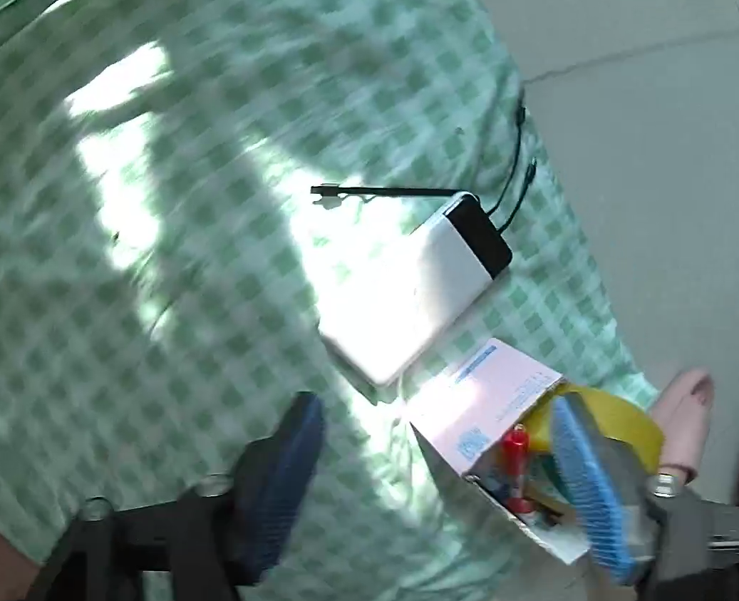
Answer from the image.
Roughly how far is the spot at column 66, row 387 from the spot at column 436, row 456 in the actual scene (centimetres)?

27.2

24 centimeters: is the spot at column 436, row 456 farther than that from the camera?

Yes.

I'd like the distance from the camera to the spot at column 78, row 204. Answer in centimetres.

21.9

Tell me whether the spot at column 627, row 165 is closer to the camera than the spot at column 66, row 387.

No.

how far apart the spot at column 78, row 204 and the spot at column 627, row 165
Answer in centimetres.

41.7

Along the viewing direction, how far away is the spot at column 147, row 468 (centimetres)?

26.1

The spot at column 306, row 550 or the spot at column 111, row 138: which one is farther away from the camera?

spot at column 306, row 550

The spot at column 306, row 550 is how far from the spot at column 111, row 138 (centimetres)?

31.8

